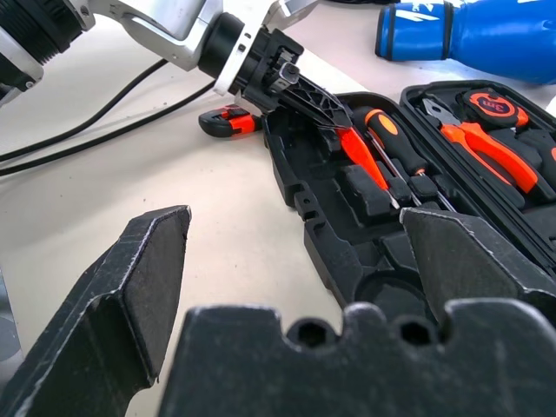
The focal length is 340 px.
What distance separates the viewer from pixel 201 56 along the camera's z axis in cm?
24.0

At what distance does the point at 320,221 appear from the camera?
215 millimetres

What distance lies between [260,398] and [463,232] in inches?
2.20

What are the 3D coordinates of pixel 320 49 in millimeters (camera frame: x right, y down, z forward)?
(52, -180, 388)

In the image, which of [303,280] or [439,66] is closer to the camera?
[303,280]

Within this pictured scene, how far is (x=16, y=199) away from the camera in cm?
24.1

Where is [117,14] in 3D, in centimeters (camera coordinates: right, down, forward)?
(-10.0, -12.4, 21.9)

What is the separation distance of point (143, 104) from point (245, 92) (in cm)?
11.4

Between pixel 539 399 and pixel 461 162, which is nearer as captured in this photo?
pixel 539 399

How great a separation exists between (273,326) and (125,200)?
0.728 ft

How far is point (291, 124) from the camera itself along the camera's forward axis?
288 mm

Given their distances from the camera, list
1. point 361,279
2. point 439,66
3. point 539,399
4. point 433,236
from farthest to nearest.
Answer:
point 439,66 → point 361,279 → point 433,236 → point 539,399

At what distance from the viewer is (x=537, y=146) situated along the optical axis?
0.906 ft

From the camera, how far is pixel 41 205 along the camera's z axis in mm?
239

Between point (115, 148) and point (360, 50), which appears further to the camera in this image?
point (360, 50)

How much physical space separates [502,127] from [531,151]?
3.7 centimetres

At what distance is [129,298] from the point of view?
0.061 meters

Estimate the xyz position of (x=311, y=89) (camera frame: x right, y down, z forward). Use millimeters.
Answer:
(29, -92, 269)

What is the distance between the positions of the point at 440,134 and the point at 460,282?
0.774ft

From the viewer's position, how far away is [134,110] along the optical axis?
30.3 centimetres

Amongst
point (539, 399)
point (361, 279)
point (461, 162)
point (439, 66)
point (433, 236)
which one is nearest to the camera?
point (539, 399)

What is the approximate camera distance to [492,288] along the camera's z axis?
64 millimetres
